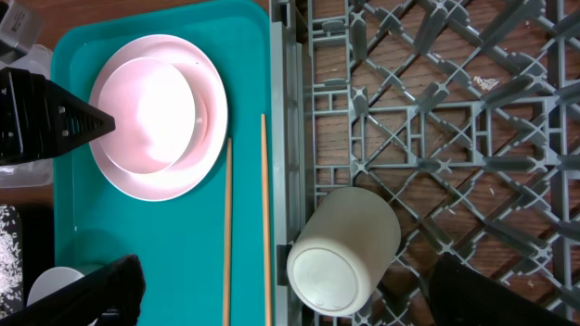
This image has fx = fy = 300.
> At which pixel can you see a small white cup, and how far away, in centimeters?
(343, 251), 18.2 cm
